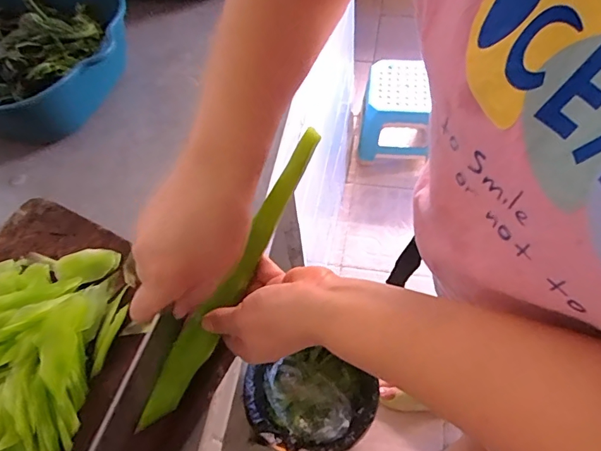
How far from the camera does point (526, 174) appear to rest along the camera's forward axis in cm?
21.5

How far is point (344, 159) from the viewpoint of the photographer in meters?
1.42

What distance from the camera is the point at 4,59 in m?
0.57

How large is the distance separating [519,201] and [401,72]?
119.7 cm

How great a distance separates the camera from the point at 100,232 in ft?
1.55

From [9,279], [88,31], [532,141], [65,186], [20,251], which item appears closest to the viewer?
[532,141]

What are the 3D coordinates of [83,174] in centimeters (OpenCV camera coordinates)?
(-25.7, -6.1, 54.1)

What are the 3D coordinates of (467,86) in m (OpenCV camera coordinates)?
(0.087, -0.072, 0.234)

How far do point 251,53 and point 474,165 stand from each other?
6.47 inches

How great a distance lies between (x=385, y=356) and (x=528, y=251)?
0.331ft

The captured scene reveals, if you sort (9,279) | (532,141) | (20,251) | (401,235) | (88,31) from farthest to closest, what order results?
(401,235)
(88,31)
(20,251)
(9,279)
(532,141)

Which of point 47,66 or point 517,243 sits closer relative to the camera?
point 517,243

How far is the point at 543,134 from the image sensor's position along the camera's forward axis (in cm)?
20.4

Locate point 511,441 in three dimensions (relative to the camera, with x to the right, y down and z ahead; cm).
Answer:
(11.0, 11.2, 23.5)

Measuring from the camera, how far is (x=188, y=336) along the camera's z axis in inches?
14.67

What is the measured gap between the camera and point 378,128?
1.30 metres

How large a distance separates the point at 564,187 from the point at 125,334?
0.37m

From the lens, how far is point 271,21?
1.007ft

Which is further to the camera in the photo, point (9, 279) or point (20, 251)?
point (20, 251)

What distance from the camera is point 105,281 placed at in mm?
440

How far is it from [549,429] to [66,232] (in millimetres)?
460

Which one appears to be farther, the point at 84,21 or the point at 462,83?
the point at 84,21

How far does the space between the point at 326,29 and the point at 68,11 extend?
48.2 cm
